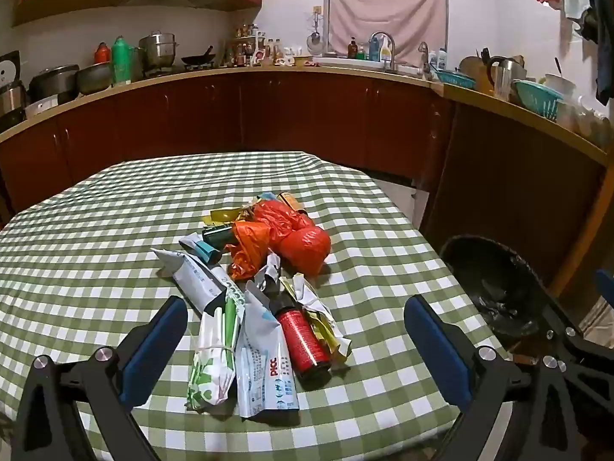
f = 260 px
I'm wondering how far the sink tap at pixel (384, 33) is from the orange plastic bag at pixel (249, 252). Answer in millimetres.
~2302 millimeters
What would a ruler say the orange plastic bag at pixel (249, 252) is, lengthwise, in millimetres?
~55 millimeters
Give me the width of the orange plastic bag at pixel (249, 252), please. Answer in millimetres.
~38 millimeters
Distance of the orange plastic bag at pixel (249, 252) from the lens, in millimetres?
~244 millimeters
